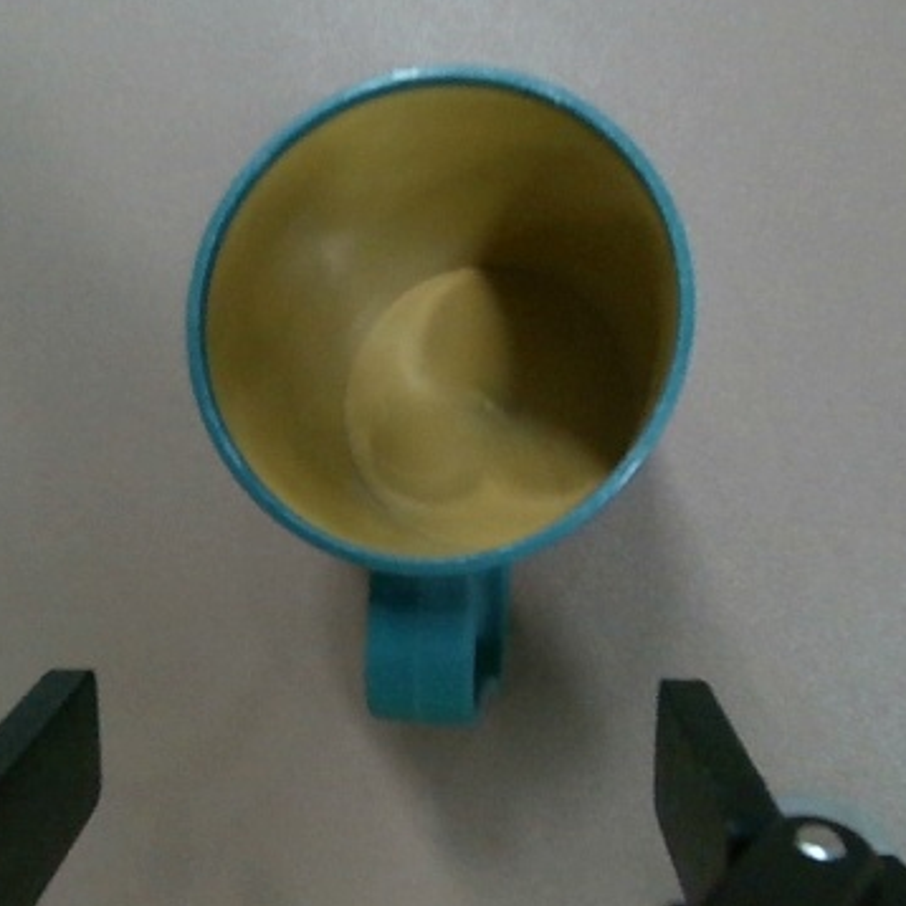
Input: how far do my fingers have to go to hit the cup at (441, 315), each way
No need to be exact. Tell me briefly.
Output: 10 mm right, 67 mm up and 92 mm forward, gripper frame.
